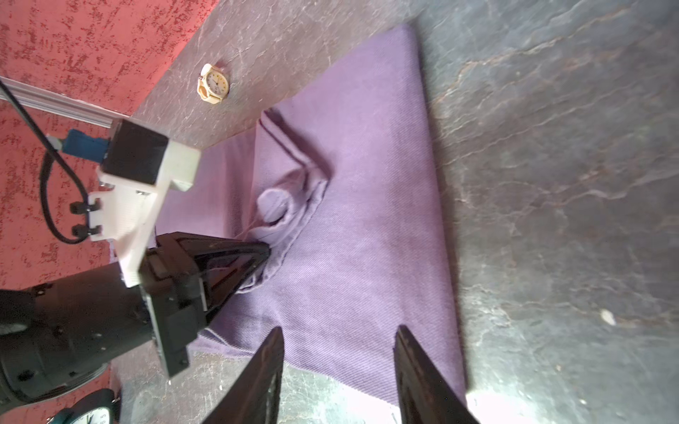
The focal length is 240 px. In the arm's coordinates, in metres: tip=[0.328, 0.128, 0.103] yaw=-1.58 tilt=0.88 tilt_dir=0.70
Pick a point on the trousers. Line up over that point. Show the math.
Trousers: pixel (367, 220)
Where the gripper would land: (407, 304)
Error right in the picture: about -0.021 m
Error up in the picture: about 0.052 m
Picture right, in the arm's axes = (cos(yaw), sin(yaw)) = (cos(-1.58), sin(-1.58)) = (-0.009, -1.000)
Picture up, in the arm's axes = (-sin(yaw), cos(yaw)) = (1.000, -0.009)
Move = error right * picture right + error up * picture up = -0.021 * (-0.009, -1.000) + 0.052 * (1.000, -0.009) = (0.052, 0.021) m
Target = tip + move = (0.328, 0.128) + (0.052, 0.021) = (0.380, 0.149) m
Distance to move = sqrt(0.052^2 + 0.021^2) = 0.056 m
Lined up before the move (within 0.02 m)? 0.056 >= 0.02, so no
